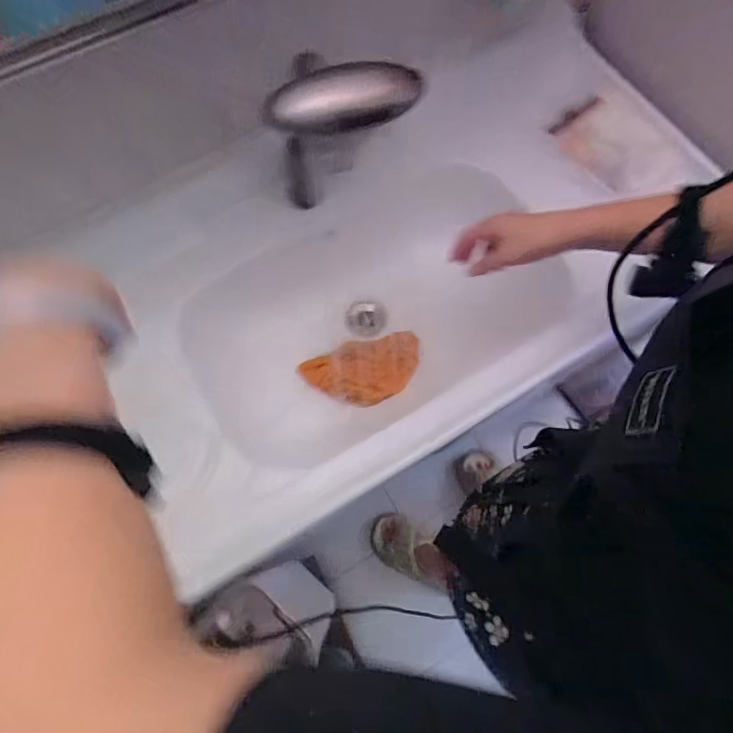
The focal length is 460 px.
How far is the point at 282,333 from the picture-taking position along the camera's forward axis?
0.74 meters

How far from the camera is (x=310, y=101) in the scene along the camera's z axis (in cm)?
36.4

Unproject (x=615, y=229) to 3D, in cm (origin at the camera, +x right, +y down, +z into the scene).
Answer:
(24.3, -13.4, 45.4)

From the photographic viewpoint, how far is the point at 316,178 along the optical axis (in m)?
0.66

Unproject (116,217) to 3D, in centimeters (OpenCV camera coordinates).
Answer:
(-32.5, -19.4, 60.4)

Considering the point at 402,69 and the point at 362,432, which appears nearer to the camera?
the point at 402,69

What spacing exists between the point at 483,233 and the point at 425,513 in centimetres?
88.9

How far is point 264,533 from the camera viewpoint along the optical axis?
523mm

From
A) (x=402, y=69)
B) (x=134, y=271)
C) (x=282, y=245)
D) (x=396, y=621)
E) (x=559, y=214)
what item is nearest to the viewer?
(x=402, y=69)

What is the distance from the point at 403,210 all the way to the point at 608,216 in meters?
0.33

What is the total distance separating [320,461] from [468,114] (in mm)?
539

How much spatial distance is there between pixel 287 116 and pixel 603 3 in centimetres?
50.2

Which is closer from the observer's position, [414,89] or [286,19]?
[414,89]

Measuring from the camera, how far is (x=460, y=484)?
1.26 m

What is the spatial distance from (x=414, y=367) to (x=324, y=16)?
0.46 m

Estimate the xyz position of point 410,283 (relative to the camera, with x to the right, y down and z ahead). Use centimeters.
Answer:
(7.3, -13.8, 77.3)

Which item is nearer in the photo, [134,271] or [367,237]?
[134,271]

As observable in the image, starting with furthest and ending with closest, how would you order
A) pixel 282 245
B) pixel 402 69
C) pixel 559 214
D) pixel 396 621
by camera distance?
pixel 396 621, pixel 282 245, pixel 559 214, pixel 402 69

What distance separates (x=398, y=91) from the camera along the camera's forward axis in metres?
0.38

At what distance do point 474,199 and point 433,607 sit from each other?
0.94 metres

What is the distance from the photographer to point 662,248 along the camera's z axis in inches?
17.37

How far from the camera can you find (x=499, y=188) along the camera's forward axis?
72.4 cm

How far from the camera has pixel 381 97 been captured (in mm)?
375
